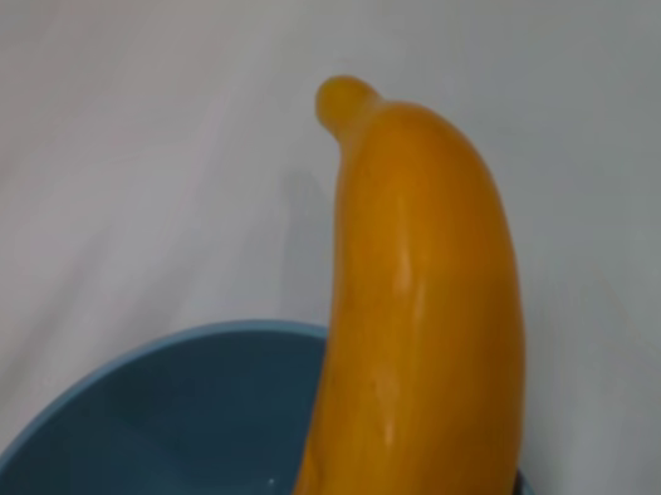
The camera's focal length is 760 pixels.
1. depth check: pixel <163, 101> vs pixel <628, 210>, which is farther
pixel <163, 101>
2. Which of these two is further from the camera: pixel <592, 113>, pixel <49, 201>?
pixel <49, 201>
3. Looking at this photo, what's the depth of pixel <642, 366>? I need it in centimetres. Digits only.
22.0
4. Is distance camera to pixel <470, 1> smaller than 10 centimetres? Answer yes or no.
No
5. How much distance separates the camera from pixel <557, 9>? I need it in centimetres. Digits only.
28.1
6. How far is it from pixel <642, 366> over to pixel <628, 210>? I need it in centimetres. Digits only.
5.1
